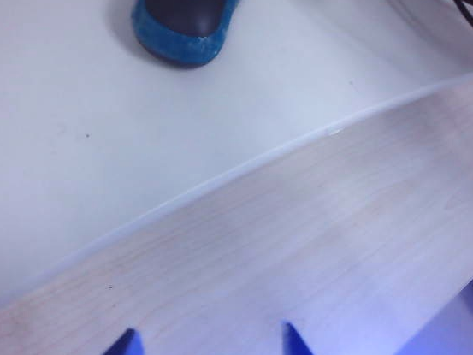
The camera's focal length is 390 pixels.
How much do I need to move up or down, in my own frame, to center the gripper on the mouse near (182, 13)? Give it in inches. Digits only. Positive means up.

2.2

How far should the end effector advance along its axis to be level with the mouse near (182, 13)? Give it in inches. Digits only.

6.7

What direction, left or right, puts the gripper in line with the mouse near (182, 13)?

left

